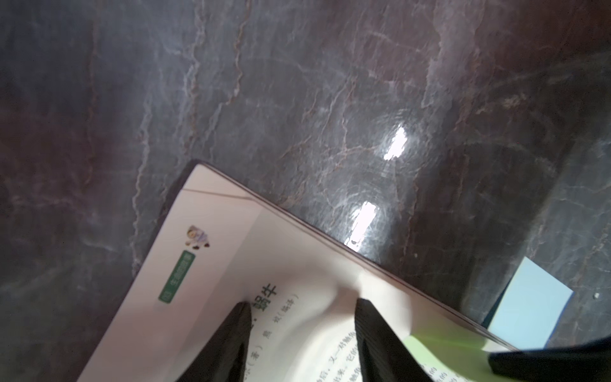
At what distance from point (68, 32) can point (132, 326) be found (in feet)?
0.349

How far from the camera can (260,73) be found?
8.5 centimetres

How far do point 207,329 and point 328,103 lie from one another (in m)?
0.108

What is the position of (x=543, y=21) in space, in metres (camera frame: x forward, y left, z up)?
(0.106, -0.119, 0.078)

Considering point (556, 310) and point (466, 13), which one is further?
point (556, 310)

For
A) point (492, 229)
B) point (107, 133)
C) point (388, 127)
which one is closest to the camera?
point (107, 133)

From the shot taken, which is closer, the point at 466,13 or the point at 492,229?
the point at 466,13

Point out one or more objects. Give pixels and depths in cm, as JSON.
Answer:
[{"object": "light blue sticky note", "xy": [529, 304], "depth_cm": 13.3}, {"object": "green note", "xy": [439, 347], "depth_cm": 12.0}]

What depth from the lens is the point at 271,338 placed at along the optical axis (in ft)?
0.327

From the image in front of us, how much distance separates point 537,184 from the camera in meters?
0.120

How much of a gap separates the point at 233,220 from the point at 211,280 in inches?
1.07

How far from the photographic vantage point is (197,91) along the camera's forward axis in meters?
0.082

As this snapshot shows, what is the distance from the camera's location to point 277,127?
8.9 cm

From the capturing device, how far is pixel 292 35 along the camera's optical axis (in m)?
0.086

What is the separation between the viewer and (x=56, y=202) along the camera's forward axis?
0.079m

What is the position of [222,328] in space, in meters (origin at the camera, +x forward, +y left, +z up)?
(0.076, 0.029, -0.046)

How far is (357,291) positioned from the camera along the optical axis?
0.345 ft

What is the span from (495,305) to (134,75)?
0.211 meters
